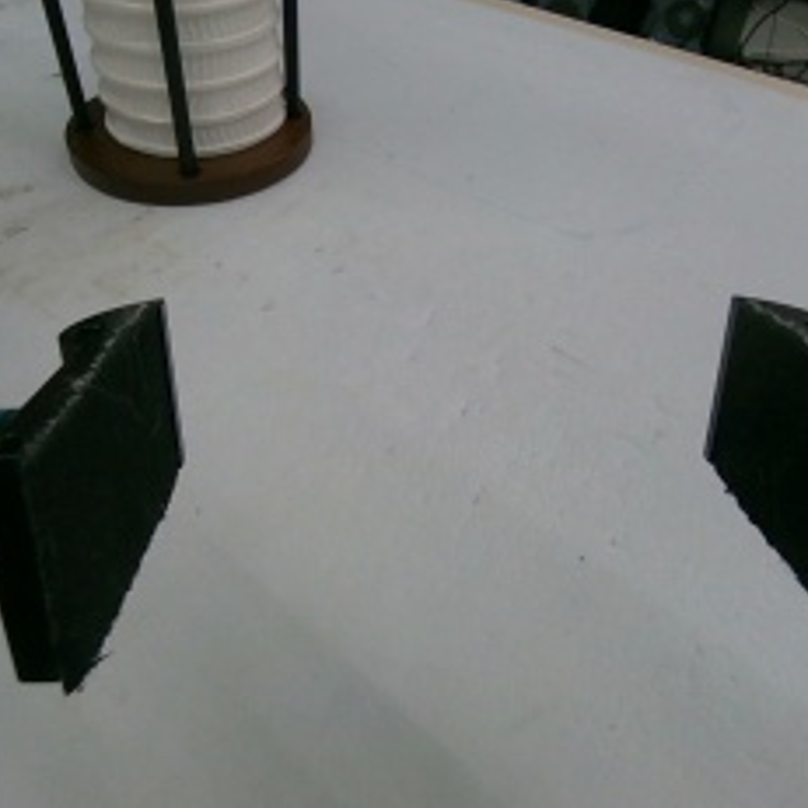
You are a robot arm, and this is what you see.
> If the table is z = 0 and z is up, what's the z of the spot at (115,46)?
Around 2.1 in
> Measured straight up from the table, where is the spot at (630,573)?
Around 0.0 in
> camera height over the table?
Around 6.6 in
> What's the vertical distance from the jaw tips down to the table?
Around 3.3 in
